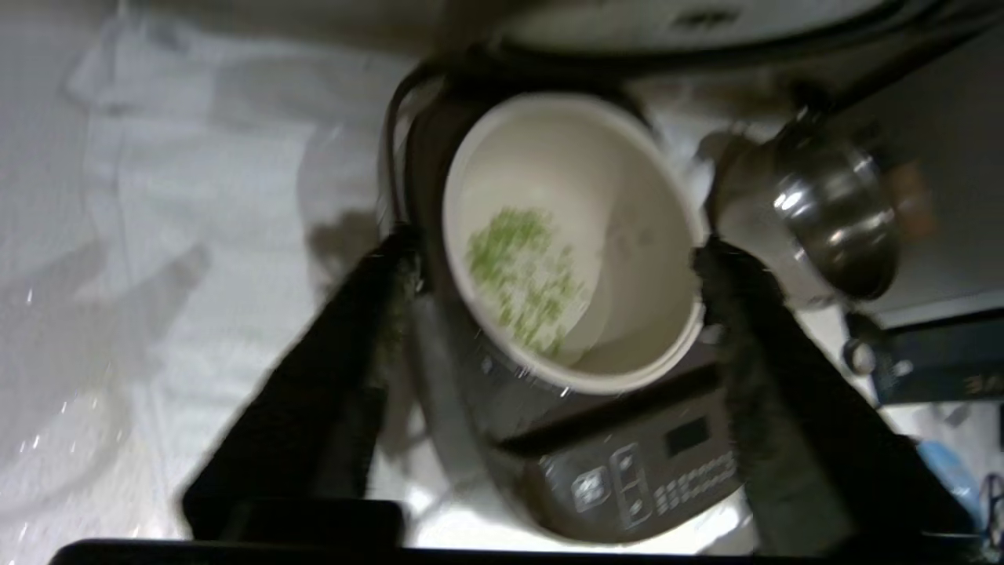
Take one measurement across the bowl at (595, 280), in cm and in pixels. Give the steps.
Physical span ≈ 22.5 cm
Edge pixels: (490, 111), (657, 378)
Apparent span = √((657 - 490)² + (378 - 111)²) = 315 px
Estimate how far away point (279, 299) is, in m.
0.44
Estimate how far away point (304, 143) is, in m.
0.47
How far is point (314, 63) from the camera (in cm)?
48.7
